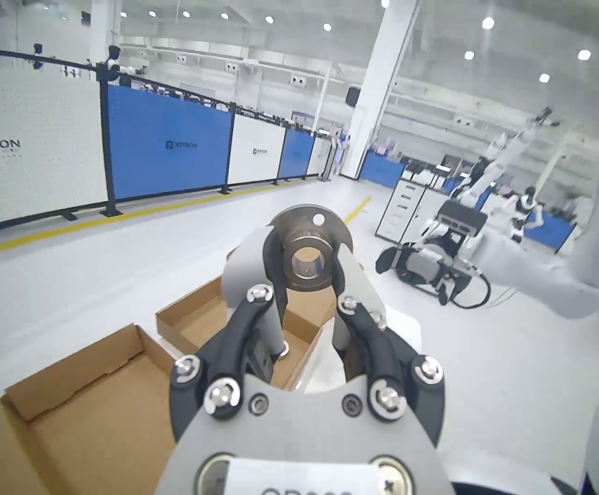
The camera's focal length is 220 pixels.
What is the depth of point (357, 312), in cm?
8.7
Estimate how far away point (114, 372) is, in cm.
41.3
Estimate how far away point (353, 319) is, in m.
0.085
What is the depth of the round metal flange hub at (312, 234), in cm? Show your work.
Physical size: about 5.3 cm
Edge pixels: (304, 204), (326, 287)
Size in pixels = sqrt((326 - 304)^2 + (287 - 204)^2) = 86 px
Distance from the camera = focal length * physical size / size in pixels = 220 * 5.3 / 86 = 13.6 cm
